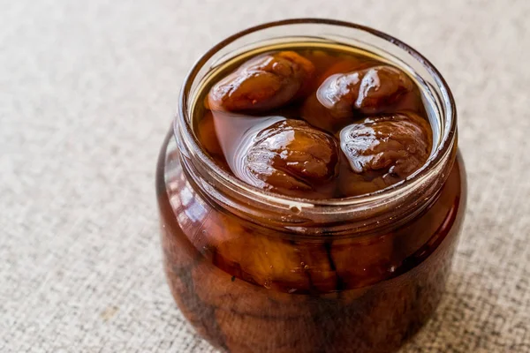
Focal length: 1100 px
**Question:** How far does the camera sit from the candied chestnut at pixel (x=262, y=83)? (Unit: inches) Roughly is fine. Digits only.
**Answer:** 11

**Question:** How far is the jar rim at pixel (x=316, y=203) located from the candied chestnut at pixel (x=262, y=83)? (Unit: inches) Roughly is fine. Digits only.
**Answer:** 2

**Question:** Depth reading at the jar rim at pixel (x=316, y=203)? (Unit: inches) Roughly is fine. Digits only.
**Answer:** 10

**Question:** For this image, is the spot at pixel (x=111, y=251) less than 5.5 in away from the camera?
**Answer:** No

